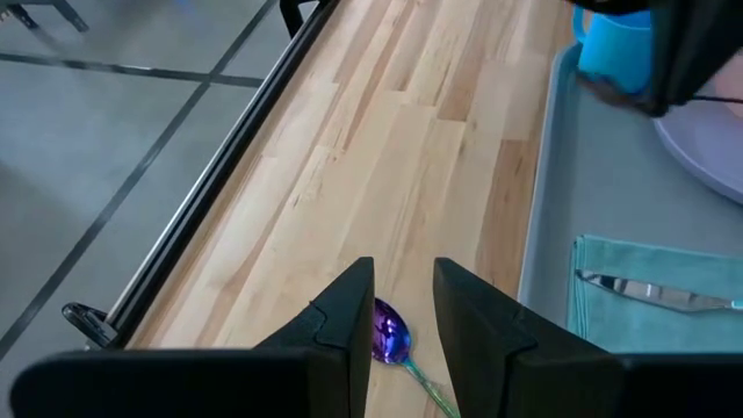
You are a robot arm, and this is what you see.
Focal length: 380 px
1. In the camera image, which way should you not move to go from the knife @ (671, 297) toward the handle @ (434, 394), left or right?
right
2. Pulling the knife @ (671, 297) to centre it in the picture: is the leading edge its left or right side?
left
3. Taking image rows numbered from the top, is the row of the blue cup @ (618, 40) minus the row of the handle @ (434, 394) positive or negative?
negative
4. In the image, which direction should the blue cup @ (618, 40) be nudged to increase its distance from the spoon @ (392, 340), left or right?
right
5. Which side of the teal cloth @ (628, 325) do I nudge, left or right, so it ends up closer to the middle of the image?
right
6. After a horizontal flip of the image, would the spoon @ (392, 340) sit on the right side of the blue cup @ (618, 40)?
yes
